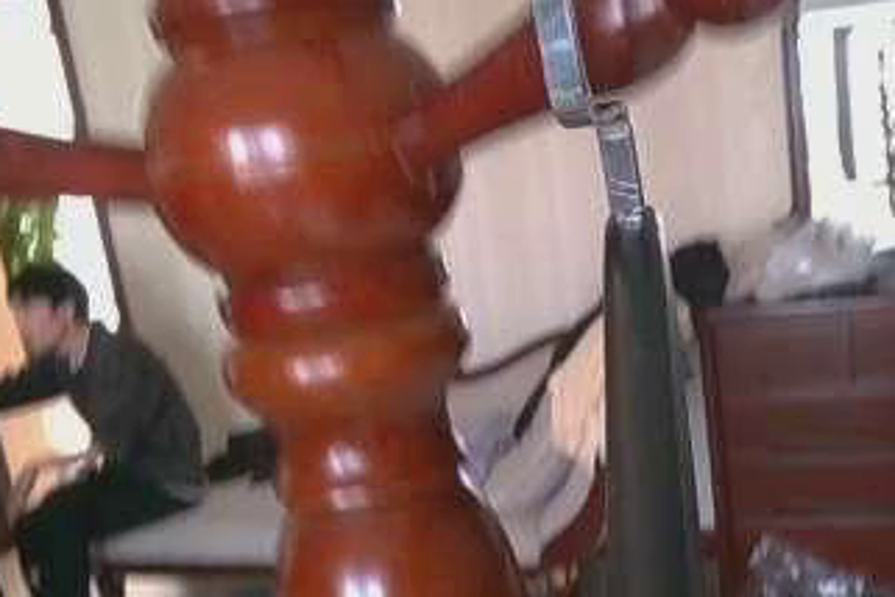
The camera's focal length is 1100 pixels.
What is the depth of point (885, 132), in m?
3.062
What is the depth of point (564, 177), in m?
3.407
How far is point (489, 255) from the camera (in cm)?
354.6
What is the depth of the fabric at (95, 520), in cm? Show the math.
True span ≈ 44.0 cm
Edge pixels: (32, 593), (135, 475)
Span in the image = √((135 − 32)² + (593 − 475)²) = 157 px
Distance from the camera = focal length × true span ÷ span in the image = 1100 × 44.0 ÷ 157 = 308.3 cm
